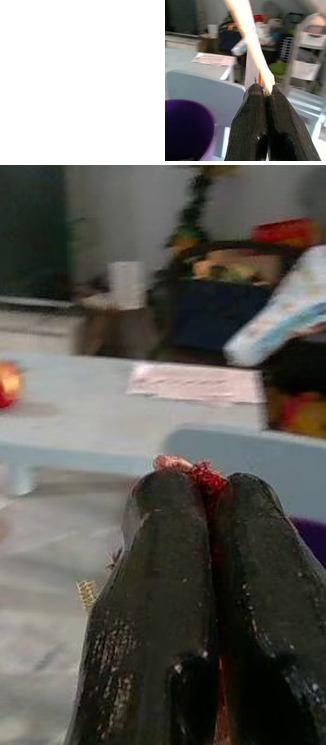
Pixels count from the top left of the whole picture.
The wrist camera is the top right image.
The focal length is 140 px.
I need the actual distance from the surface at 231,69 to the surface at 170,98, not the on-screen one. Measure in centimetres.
53.2 centimetres
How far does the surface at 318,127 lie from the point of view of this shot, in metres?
0.981 metres
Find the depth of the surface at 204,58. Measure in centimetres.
114.4 centimetres
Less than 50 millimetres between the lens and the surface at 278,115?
no
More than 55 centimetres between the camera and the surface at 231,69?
yes
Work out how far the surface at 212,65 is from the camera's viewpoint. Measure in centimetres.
104.8 centimetres
